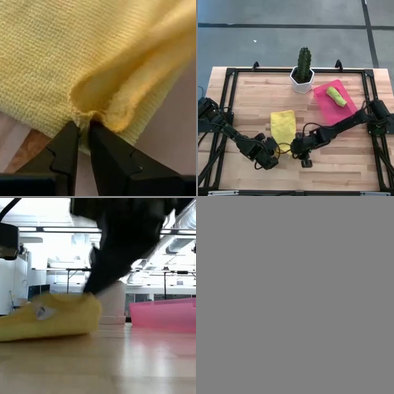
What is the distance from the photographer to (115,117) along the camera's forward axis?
0.104 metres

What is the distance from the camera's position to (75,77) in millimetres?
102

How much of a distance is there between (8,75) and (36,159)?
48mm

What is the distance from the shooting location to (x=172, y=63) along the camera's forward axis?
113 mm

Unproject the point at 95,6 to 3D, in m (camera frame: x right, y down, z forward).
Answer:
(-0.002, -0.046, 0.106)

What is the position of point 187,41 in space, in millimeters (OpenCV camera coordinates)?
(46, -29, 116)

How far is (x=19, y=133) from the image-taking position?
102 mm

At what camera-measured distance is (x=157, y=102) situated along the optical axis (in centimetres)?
11.0

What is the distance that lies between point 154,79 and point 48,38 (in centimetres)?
5.6

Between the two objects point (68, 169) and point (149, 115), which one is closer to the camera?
point (68, 169)

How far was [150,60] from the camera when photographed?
0.366 feet

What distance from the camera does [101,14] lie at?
10.7cm

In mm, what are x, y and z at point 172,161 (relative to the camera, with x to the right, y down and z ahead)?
(37, 32, 115)

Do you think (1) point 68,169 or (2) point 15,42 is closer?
(1) point 68,169

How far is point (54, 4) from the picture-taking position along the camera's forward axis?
0.102 meters

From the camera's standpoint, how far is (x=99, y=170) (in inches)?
3.40

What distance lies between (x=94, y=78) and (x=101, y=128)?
0.025 meters

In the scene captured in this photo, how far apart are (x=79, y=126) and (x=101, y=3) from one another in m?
0.063

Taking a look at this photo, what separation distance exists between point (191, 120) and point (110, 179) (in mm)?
64
